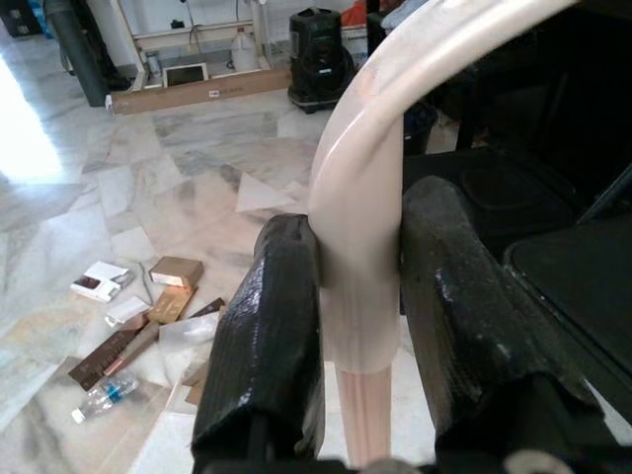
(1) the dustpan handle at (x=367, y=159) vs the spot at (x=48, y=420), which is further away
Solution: the spot at (x=48, y=420)
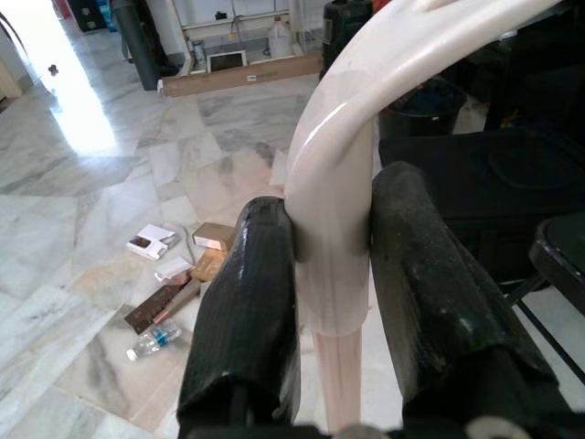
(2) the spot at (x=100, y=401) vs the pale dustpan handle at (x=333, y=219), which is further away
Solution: the spot at (x=100, y=401)
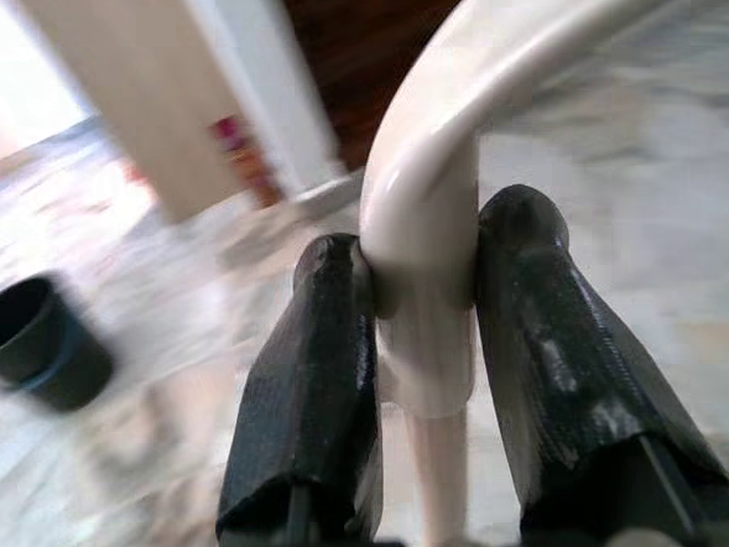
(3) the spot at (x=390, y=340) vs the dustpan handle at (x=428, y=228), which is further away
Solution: the spot at (x=390, y=340)
